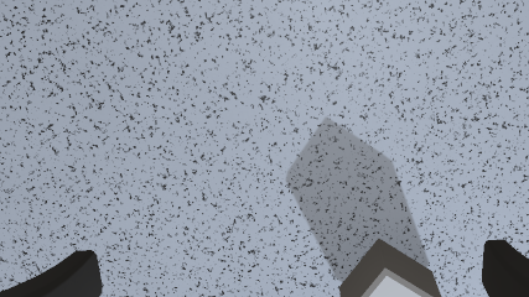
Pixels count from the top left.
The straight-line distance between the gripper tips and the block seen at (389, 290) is five centimetres.
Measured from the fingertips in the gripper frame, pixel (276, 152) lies one centimetre to the left, one centimetre up and five centimetres forward.
